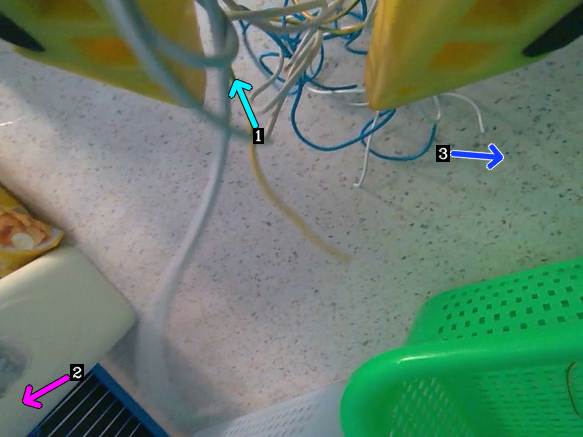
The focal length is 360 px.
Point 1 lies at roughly 0.22 m from the camera.
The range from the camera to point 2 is 0.29 m.
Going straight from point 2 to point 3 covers 0.40 m.
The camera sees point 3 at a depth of 0.19 m.
